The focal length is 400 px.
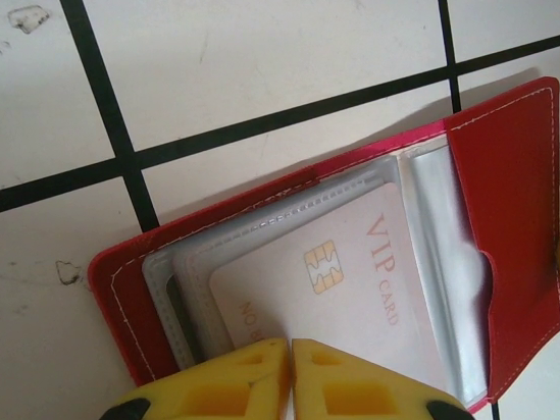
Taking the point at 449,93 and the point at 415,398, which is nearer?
the point at 415,398

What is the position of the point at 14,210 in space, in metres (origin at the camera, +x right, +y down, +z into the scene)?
(-0.050, 0.000, 0.076)

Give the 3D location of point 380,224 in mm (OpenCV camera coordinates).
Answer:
(26, 4, 103)

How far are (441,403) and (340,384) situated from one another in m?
0.016

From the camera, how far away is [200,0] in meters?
0.087

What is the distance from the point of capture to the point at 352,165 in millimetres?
107

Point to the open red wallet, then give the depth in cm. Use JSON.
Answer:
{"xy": [509, 208], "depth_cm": 13.6}

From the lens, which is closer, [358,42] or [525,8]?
[358,42]

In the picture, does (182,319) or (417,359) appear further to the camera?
(417,359)

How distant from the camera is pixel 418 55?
0.384ft

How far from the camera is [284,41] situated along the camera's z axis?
9.7 centimetres

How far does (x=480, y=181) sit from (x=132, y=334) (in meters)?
0.108

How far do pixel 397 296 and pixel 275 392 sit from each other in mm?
53

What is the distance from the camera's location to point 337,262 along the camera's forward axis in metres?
0.097

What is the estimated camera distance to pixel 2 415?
0.260 feet

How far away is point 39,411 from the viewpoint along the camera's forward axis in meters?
0.082

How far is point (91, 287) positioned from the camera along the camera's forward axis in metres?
0.082

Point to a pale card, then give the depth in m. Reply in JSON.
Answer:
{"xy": [335, 280], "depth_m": 0.097}

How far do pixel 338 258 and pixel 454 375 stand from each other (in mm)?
70
